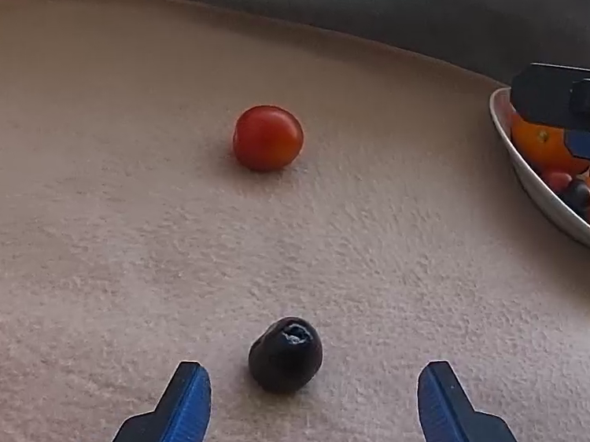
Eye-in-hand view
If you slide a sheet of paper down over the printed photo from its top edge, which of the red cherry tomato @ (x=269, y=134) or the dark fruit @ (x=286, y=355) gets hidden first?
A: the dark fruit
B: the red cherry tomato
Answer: B
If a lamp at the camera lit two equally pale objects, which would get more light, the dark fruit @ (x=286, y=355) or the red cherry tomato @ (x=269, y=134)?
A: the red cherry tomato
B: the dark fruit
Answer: B
